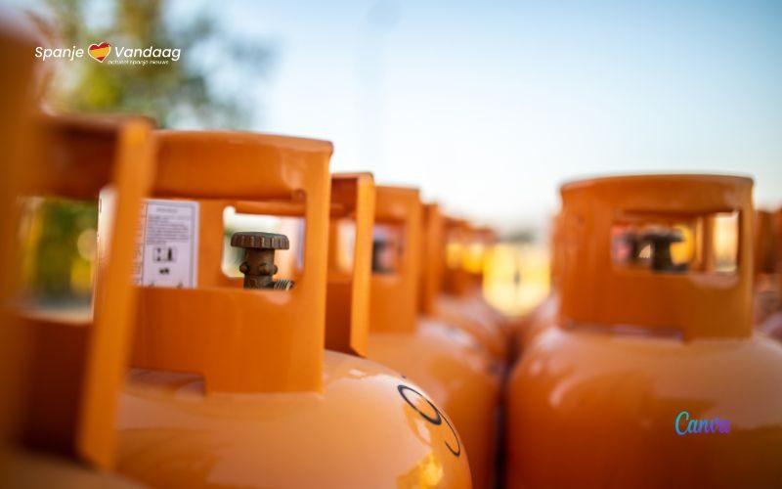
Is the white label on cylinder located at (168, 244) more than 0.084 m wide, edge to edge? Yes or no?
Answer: No.
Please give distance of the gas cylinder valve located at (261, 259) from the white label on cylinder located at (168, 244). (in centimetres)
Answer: 8.3 cm.
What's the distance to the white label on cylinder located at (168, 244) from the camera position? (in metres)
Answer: 0.698 m.
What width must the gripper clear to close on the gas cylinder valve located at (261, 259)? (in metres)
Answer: 0.053 m.
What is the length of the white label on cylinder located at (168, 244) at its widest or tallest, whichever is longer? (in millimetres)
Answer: 73 mm.
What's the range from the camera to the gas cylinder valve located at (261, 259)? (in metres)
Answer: 0.687 m.
